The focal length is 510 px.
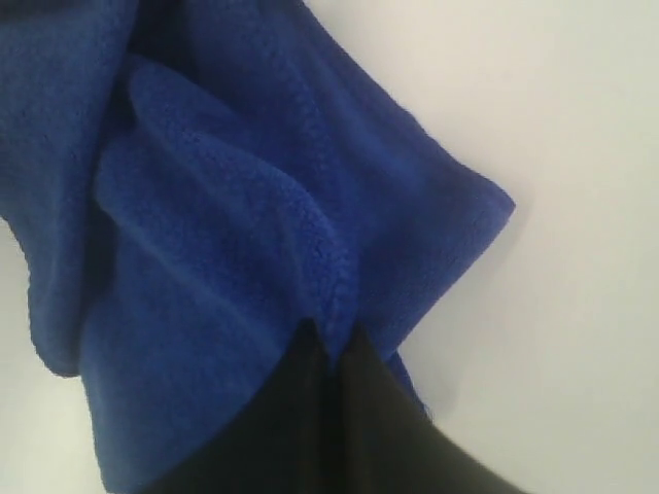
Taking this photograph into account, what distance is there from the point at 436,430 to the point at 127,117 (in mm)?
163

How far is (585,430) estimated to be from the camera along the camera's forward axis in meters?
0.188

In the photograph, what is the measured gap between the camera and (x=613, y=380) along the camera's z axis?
18.7cm

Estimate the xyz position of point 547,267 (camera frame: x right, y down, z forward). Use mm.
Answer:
(82, 15, 192)

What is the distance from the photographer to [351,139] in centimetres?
19.3

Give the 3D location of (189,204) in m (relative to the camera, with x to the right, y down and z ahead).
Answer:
(-0.048, -0.008, 0.177)

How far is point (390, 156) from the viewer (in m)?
0.194

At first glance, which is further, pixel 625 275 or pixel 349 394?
pixel 625 275

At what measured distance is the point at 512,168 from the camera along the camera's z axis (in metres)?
0.195

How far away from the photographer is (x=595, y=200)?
0.189m

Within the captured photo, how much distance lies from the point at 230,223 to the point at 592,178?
13.3 cm

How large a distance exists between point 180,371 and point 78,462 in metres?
0.090

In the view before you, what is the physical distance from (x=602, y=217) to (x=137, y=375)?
0.179 metres

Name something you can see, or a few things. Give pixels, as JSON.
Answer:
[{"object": "towel", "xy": [330, 308]}]

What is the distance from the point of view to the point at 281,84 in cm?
18.5

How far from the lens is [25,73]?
7.57 inches
